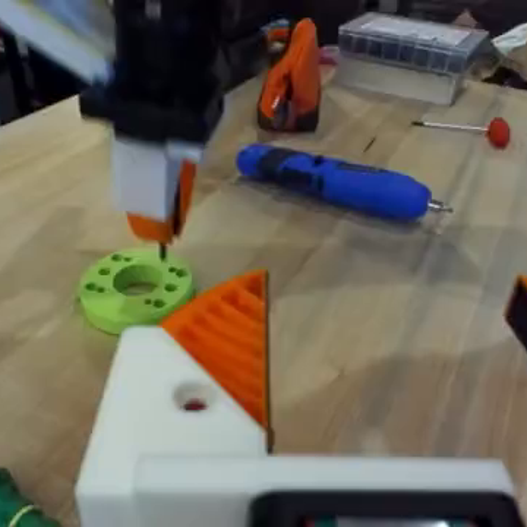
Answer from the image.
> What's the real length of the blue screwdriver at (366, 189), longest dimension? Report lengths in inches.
That's around 9.1 inches.
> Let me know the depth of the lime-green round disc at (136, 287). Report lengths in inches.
17.1 inches.
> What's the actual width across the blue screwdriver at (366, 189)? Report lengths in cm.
4.3 centimetres
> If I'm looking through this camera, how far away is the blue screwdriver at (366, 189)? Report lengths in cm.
Estimated at 51.7 centimetres.
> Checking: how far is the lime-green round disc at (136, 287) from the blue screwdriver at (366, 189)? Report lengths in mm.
That's roughly 238 millimetres.
